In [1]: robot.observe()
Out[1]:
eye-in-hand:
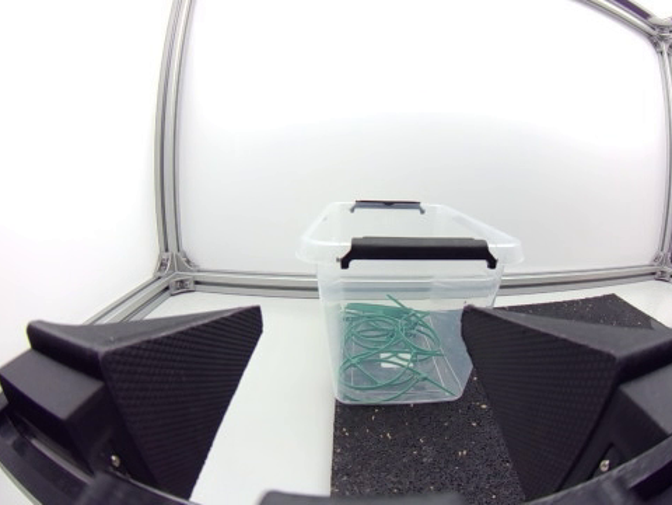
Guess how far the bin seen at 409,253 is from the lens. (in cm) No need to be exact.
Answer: Looks like 23 cm.
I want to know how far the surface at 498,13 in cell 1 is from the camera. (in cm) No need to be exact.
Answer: Approximately 48 cm.
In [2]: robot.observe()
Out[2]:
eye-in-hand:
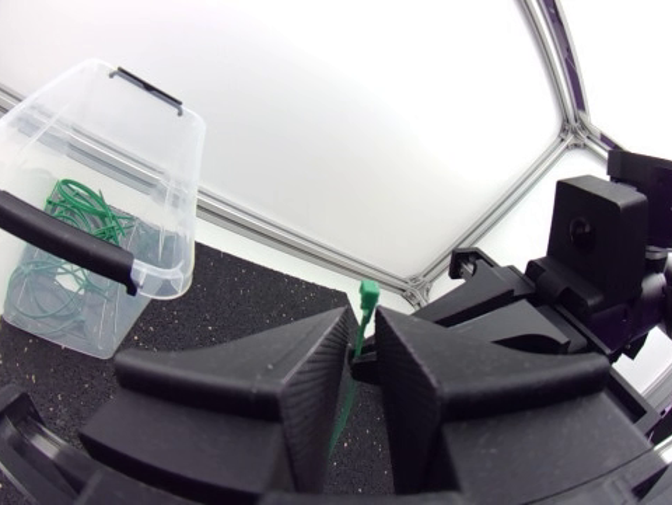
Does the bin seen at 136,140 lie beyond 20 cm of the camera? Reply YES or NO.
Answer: YES.
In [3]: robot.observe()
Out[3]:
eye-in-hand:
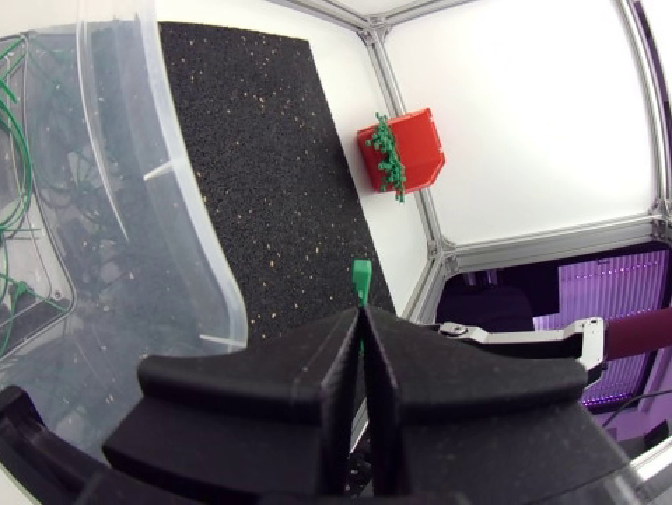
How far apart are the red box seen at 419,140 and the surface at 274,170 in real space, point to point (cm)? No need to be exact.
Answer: approx 46 cm
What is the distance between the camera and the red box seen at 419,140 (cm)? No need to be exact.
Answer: It's about 71 cm away.
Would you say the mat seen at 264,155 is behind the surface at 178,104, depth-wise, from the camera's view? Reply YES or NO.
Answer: YES.
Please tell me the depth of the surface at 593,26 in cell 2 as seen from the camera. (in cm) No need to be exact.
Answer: The depth is 36 cm.
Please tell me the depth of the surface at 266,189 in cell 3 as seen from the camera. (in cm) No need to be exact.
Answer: It's about 37 cm away.
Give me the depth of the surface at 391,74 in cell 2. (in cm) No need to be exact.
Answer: It's about 51 cm away.
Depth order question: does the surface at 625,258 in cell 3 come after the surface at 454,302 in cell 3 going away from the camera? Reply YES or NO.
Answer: YES.
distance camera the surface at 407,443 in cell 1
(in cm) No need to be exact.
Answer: 25 cm or so.
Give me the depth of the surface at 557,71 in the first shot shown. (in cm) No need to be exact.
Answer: I'd say 50 cm.
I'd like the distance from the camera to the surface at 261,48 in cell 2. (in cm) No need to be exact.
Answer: 41 cm.
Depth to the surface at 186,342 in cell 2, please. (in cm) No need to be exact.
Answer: The surface at 186,342 in cell 2 sits about 34 cm away.
